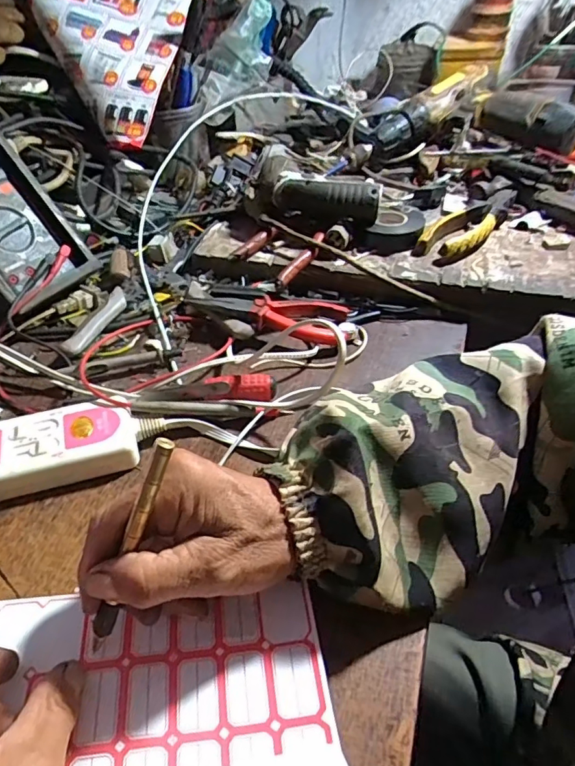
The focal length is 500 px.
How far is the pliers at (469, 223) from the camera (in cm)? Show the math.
Edges: (411, 255), (507, 213)
Real size across the view ≈ 11.0 cm
Size in pixels = √((507 − 411)² + (255 − 213)²) = 105 px
Distance = focal length × real size ÷ size in pixels = 500 × 11.0 ÷ 105 = 52.4 cm
